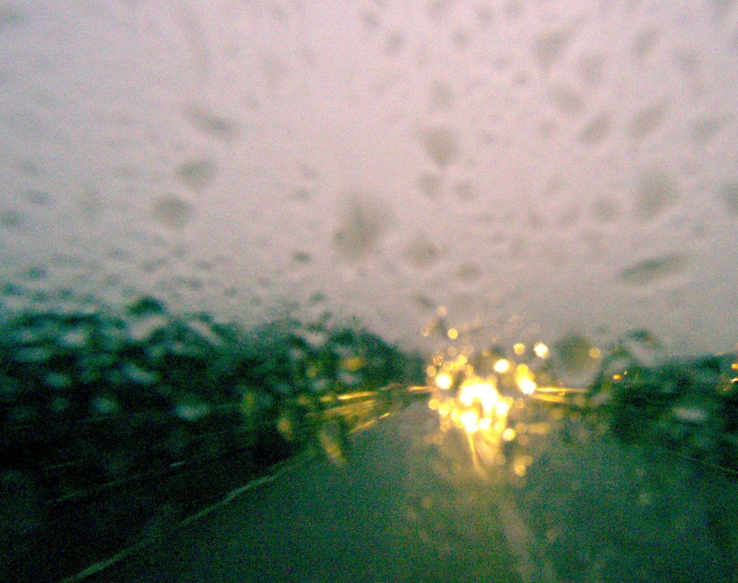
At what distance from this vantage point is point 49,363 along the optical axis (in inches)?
3217

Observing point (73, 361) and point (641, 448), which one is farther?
point (73, 361)

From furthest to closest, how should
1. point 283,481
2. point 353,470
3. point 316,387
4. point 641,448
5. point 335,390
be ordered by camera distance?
1. point 335,390
2. point 316,387
3. point 641,448
4. point 353,470
5. point 283,481

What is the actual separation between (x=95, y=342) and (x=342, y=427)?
264 feet

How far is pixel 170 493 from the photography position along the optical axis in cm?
760

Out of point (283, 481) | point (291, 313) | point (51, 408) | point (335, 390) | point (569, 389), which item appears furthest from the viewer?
point (51, 408)

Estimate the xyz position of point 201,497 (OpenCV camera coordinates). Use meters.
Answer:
(-2.47, 3.08, 7.17)

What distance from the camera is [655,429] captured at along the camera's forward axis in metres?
12.2

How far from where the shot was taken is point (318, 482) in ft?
26.5

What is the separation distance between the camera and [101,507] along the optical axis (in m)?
5.90

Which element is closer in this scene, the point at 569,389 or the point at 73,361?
the point at 569,389

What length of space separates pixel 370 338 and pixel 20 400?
2521 inches

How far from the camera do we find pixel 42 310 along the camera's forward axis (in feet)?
274

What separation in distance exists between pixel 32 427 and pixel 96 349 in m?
14.8

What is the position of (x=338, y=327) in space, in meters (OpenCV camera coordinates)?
(-2.38, 3.28, 43.05)

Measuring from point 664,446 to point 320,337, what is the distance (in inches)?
1263

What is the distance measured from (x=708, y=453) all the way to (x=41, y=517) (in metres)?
10.5

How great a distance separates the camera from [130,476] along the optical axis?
5.97 m

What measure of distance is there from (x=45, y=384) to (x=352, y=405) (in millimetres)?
78048

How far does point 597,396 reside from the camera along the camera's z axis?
17718 millimetres

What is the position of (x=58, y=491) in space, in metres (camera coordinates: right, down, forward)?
(-3.00, 1.98, 4.90)

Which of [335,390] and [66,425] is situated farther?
[66,425]

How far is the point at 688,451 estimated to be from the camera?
28.4 feet
